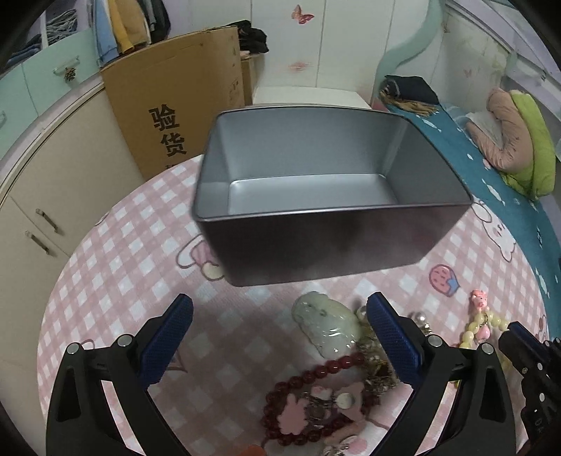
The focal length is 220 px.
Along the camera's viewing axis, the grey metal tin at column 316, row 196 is 0.171 metres out.
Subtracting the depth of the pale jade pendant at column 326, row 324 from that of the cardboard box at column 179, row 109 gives 0.453 metres.
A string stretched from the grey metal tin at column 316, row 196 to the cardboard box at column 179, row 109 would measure 0.663 metres.
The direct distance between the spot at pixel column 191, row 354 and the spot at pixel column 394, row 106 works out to 1.355 metres.
